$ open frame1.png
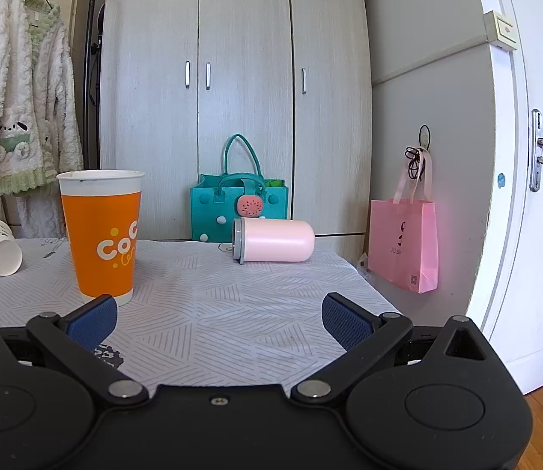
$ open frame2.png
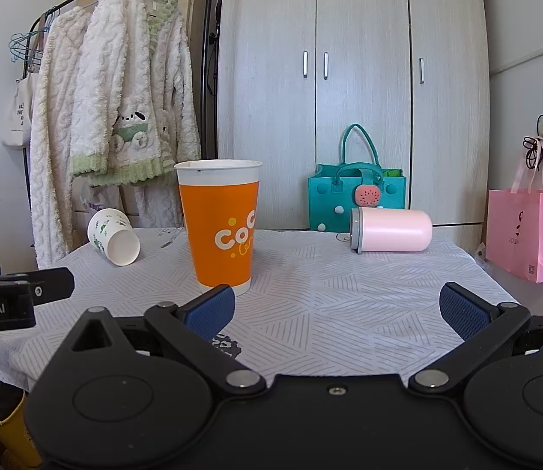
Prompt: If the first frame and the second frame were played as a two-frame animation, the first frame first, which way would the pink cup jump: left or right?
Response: Right

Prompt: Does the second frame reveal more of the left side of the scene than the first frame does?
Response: Yes

